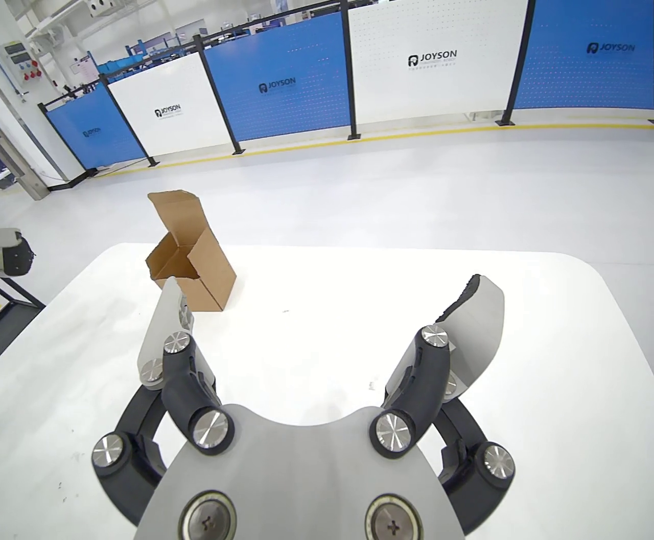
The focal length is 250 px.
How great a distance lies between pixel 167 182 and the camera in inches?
106.92

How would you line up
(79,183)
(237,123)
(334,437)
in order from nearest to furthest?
(334,437) → (237,123) → (79,183)

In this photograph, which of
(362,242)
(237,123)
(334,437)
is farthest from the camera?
(237,123)

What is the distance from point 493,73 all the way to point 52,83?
4895mm

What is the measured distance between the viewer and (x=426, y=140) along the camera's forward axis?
220.8 centimetres

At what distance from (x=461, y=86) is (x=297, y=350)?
2.593 m

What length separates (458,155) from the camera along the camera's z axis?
194.6 centimetres

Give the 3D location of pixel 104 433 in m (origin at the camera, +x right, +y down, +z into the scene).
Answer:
(-0.265, 0.222, 0.302)

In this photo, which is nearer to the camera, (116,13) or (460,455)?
(460,455)

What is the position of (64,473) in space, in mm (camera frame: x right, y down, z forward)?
(-302, 262, 272)

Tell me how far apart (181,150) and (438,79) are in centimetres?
281.8

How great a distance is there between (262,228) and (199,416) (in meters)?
1.733

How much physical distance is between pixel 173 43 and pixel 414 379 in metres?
4.375

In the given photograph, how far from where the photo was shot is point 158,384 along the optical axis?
0.078m

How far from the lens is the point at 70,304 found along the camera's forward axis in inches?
20.03

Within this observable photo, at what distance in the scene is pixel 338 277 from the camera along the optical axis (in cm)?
40.7

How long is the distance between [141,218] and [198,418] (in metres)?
2.584

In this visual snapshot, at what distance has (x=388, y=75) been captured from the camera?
1.986m

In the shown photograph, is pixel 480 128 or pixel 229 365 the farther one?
pixel 480 128

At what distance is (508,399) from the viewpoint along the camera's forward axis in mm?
235

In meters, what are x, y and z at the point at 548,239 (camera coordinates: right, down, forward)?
(1.276, -0.121, 1.201)

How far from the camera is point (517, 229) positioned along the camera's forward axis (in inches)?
50.67

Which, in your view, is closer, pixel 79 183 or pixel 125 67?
pixel 125 67
